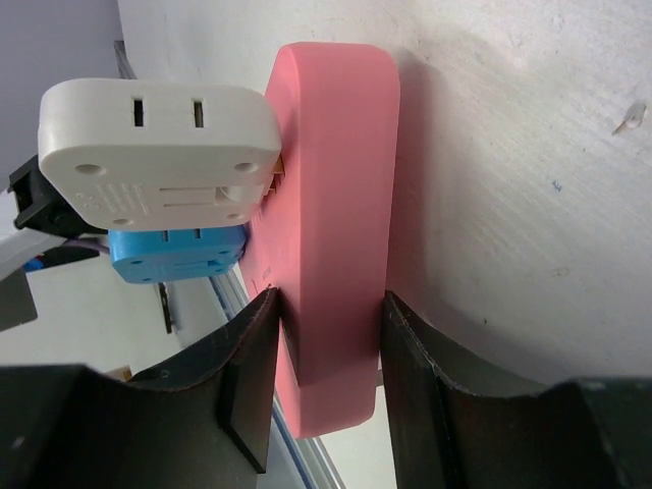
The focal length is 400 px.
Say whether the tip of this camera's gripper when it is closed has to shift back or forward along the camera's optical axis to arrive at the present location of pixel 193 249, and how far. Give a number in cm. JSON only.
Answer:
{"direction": "forward", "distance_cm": 1.9}

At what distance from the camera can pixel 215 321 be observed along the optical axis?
50.3 centimetres

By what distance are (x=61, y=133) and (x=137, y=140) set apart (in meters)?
0.016

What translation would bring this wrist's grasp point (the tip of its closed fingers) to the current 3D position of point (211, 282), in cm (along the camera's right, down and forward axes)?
(-14.0, 1.9, 31.1)

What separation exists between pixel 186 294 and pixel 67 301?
1655mm

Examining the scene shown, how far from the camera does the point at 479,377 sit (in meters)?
0.071

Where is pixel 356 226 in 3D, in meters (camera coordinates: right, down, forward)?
(0.006, -0.007, 0.118)

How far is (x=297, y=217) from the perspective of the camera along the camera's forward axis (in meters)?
0.113

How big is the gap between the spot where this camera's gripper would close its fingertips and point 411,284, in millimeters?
31

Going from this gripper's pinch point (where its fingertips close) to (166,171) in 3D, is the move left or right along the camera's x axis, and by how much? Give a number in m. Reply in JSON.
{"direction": "left", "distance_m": 0.042}

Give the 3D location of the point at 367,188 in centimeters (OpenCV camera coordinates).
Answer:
(0.9, -1.8, 11.5)

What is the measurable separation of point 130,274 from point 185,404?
153 mm

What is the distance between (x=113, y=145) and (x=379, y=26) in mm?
91

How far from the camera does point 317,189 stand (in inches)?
4.36

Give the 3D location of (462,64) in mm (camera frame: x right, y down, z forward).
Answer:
(34, -50, 107)

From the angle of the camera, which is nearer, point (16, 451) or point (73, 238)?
point (16, 451)

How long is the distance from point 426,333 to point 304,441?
0.253 metres

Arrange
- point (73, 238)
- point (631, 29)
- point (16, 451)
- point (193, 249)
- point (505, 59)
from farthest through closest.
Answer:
point (73, 238), point (193, 249), point (505, 59), point (631, 29), point (16, 451)

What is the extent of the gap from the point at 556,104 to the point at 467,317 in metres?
0.068

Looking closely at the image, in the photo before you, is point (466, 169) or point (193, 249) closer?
point (466, 169)

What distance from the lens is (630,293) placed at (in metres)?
0.086

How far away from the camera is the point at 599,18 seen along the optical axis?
78 millimetres

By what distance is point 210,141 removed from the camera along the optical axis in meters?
0.097

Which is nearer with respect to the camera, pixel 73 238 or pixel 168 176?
pixel 168 176

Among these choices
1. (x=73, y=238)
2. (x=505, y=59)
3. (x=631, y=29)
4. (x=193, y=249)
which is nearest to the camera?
(x=631, y=29)

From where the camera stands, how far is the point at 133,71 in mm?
569

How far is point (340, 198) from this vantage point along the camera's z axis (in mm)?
114
